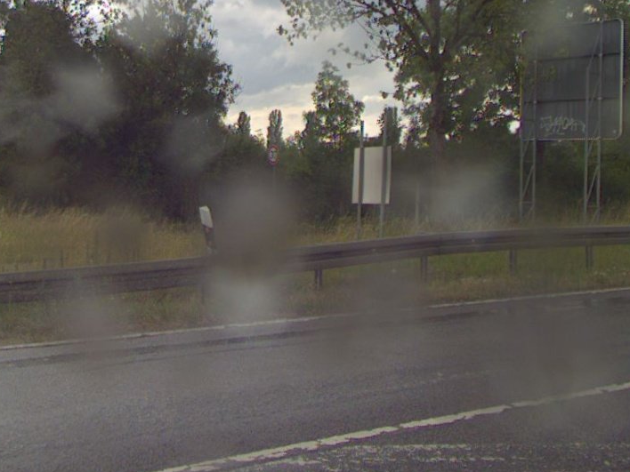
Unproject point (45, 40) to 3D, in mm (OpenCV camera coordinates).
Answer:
(-10417, -7315, 32644)

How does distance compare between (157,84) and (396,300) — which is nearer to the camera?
(396,300)

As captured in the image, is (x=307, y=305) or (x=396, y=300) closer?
(x=307, y=305)

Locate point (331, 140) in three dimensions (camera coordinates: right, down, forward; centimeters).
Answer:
(63, -408, 3994)

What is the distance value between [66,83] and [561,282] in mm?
24134

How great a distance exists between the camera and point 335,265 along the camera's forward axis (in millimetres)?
13193

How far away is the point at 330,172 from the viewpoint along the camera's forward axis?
3924cm

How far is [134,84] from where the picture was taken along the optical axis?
39.9 meters

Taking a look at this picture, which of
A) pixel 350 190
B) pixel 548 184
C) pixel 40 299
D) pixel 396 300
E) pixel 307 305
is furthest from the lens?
pixel 548 184

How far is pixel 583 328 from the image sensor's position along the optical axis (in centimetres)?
918

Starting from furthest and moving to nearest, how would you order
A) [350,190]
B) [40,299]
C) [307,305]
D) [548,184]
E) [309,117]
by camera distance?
[548,184]
[309,117]
[350,190]
[307,305]
[40,299]

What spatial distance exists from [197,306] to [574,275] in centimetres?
639

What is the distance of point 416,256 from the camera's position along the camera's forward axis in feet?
43.0

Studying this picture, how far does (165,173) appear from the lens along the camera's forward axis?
115 ft

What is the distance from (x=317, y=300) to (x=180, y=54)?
88.7 feet

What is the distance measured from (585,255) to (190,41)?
990 inches

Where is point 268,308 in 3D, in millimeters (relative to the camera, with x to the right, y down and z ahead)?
(-524, 740, 9602)

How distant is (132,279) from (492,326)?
144 inches

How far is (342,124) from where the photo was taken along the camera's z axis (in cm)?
3994

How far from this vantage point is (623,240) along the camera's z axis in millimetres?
19298

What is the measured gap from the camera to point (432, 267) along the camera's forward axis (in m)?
13.8

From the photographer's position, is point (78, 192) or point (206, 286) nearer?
point (206, 286)

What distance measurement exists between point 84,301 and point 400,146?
32317 mm
